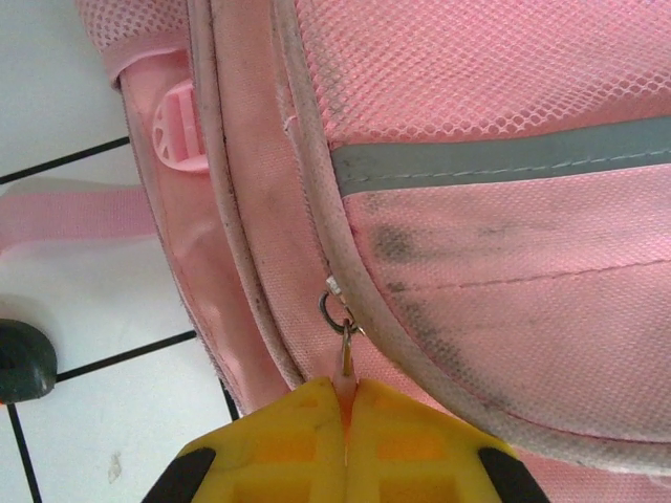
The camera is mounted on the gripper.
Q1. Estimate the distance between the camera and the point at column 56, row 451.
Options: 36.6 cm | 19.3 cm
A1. 19.3 cm

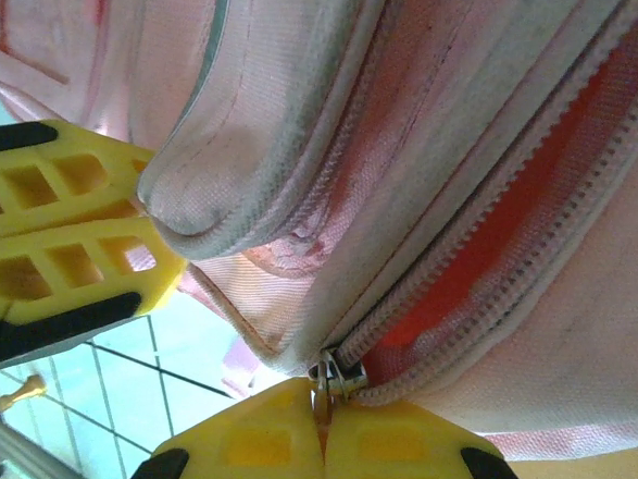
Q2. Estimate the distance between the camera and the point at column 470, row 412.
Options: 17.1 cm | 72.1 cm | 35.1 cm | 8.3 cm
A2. 8.3 cm

